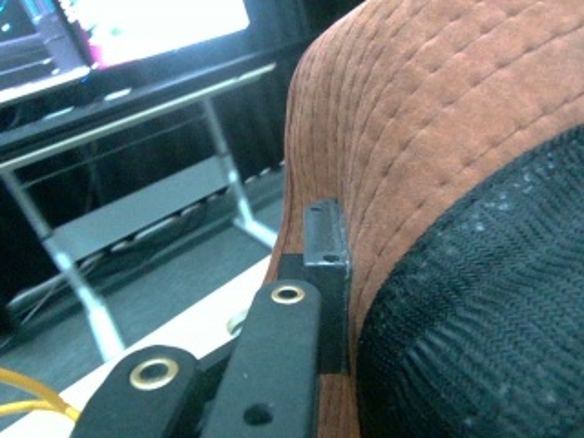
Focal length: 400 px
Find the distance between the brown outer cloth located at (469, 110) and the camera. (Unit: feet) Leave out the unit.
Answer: 0.2
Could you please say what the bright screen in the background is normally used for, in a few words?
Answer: Displaying images or information
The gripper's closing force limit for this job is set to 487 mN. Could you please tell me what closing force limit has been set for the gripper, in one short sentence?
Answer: The gripper's closing force limit is set to 487 mN.
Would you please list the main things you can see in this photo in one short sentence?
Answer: I can see brown quilted fabric, dark textured material, black gripper parts, a yellow cable, a table with metal legs and a bright screen.
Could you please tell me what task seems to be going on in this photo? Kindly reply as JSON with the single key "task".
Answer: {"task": "handling or holding a quilted fabric item"}
